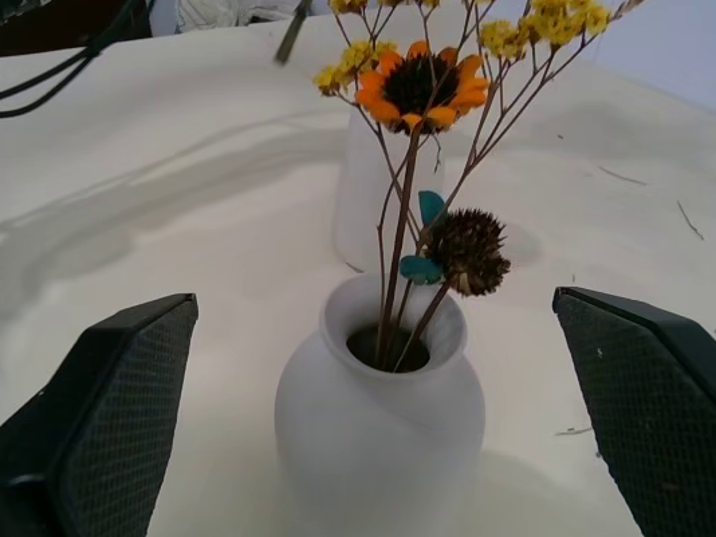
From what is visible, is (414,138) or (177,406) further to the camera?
(414,138)

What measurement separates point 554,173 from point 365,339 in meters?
0.383

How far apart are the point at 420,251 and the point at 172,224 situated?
294 mm

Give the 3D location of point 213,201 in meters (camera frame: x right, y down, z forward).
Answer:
(-0.120, -0.056, 0.436)

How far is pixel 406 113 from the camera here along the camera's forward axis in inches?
6.15

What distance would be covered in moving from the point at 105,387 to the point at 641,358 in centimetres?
7.2

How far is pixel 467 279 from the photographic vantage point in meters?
0.168

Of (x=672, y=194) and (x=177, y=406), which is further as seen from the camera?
(x=672, y=194)

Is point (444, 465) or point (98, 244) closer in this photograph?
point (444, 465)

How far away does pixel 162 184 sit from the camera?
0.448 meters

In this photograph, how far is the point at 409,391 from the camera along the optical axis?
167mm

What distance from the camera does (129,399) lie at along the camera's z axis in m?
0.070

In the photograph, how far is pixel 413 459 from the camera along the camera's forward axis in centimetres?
17.1

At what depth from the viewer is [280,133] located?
1.697ft

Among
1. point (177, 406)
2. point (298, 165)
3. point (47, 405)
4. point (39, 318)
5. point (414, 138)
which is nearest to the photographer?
point (47, 405)

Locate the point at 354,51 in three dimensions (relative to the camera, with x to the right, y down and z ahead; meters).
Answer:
(-0.001, -0.068, 0.165)

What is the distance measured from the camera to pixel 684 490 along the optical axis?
0.068 meters

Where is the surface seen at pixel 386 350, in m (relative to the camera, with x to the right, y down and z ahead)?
(0.010, 0.029, 0.187)

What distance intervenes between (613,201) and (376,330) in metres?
0.371

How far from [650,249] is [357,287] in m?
0.336

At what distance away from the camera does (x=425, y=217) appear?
17.3cm

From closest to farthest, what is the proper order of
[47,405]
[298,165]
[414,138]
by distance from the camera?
[47,405], [414,138], [298,165]

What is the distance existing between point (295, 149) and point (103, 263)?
0.206 metres
